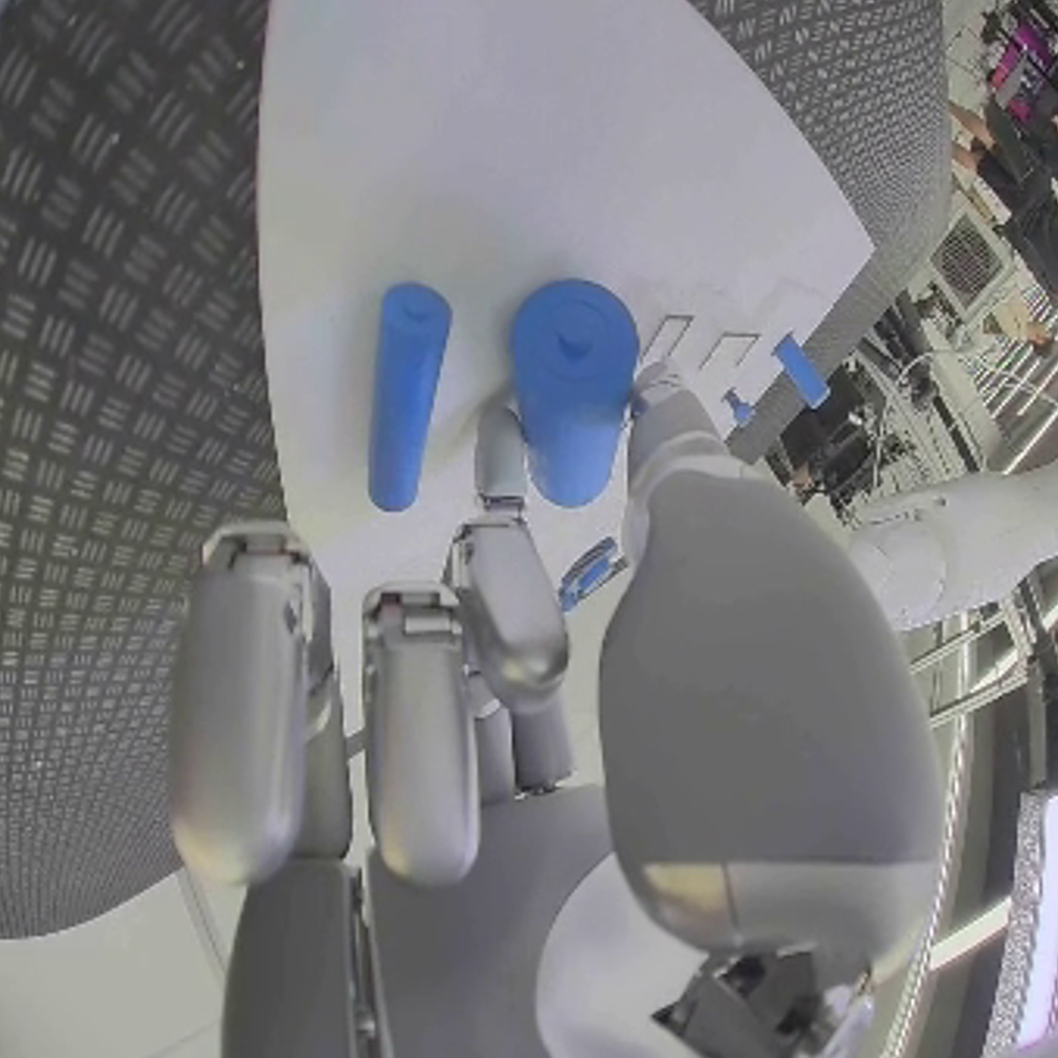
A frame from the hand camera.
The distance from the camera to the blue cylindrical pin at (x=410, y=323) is 7.1 centimeters.
